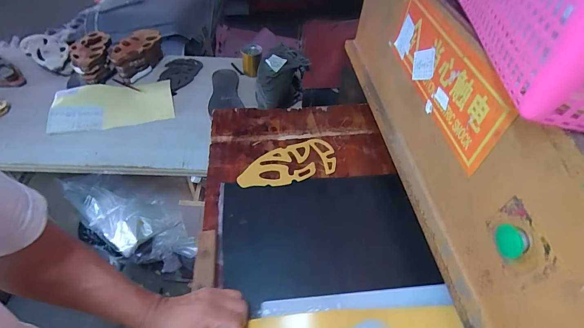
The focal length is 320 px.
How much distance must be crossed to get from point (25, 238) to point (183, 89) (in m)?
0.887

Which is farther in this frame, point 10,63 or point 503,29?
point 10,63

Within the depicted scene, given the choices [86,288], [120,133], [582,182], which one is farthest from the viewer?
[120,133]

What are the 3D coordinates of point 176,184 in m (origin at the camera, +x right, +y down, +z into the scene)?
(-0.469, 0.082, 1.310)

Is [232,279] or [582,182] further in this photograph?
[232,279]

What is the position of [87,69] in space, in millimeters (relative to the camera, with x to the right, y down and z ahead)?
(-694, -320, 1092)

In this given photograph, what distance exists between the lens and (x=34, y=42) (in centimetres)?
122.2

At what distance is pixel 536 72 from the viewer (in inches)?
11.62

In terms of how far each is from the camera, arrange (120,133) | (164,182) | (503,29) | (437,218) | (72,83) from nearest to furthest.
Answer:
1. (503,29)
2. (437,218)
3. (120,133)
4. (72,83)
5. (164,182)

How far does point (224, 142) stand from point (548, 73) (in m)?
0.634

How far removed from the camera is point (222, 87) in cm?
118.0

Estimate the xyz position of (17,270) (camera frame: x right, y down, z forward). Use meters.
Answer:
(-0.311, 0.121, 0.366)

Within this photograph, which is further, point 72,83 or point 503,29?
point 72,83

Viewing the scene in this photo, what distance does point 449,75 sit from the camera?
497 mm

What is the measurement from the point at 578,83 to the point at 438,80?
0.872ft

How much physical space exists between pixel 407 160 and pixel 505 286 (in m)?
0.269

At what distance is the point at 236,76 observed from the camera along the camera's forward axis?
124.1cm

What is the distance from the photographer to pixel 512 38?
0.338 metres

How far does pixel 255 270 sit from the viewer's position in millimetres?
580

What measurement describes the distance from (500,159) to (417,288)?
0.806 ft

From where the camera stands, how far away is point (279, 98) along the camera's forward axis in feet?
3.210

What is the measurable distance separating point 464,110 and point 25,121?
1213mm

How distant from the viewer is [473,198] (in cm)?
46.1
